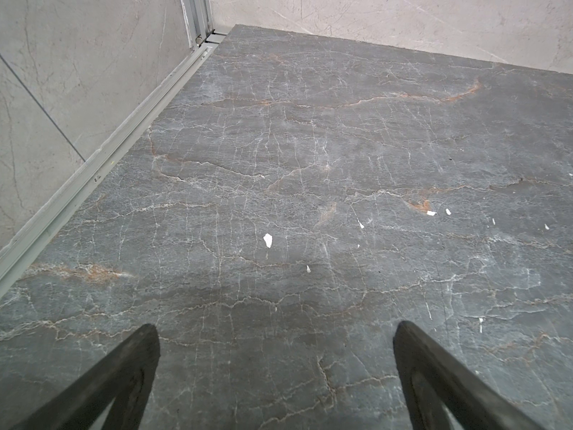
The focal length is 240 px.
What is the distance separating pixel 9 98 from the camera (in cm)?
18.6

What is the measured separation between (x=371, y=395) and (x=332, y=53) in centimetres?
34.9

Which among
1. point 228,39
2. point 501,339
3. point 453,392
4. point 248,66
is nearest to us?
point 453,392

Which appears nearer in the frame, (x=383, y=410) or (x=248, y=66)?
(x=383, y=410)

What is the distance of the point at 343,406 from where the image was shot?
0.418 feet

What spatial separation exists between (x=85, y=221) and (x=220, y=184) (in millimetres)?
102

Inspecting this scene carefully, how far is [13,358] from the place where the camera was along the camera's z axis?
0.128 meters

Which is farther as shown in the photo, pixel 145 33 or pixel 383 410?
pixel 145 33

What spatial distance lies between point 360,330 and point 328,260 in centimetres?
4.3

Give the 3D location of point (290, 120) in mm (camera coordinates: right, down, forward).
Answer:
(4, -92, 244)

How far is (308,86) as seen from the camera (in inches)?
10.87

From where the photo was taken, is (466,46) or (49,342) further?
(466,46)

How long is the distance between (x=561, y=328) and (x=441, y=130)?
17.1 centimetres

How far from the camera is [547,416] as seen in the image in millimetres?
131

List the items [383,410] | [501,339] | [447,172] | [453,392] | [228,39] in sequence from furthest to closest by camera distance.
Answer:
[228,39]
[447,172]
[501,339]
[383,410]
[453,392]

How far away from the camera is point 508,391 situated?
136 mm

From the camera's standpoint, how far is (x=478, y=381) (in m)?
0.068

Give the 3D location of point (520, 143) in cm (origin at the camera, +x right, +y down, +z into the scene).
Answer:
(22.8, -6.6, 24.2)

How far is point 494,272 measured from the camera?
17.0 cm

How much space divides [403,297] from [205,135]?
20.6cm

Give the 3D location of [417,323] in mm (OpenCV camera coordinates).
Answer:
(78, 60, 150)

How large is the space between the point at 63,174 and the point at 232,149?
19.1 cm

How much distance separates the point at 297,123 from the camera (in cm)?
24.2
